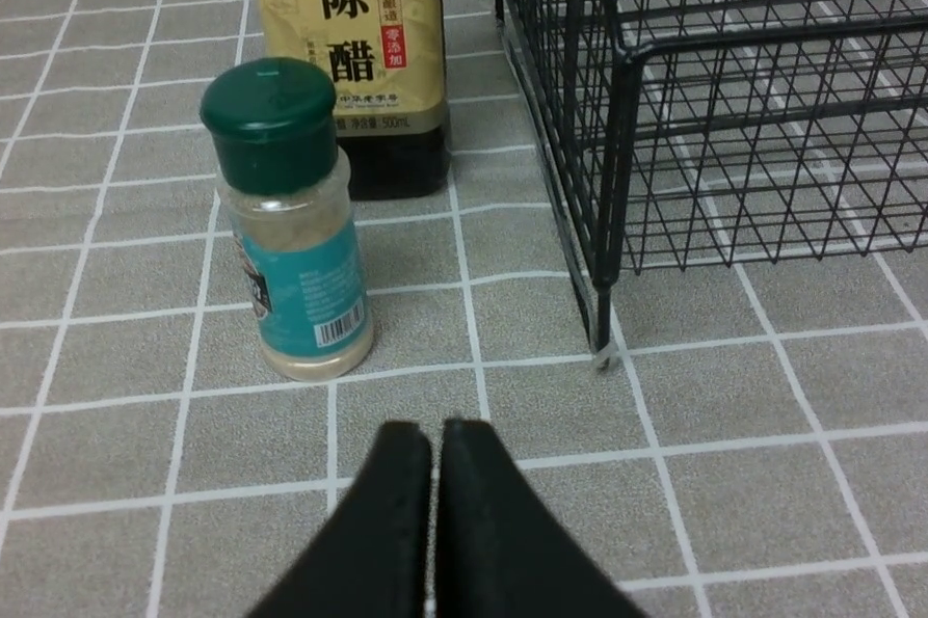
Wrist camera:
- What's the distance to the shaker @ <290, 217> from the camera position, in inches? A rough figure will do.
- 10 inches
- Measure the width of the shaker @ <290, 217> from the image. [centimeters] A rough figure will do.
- 3 centimeters
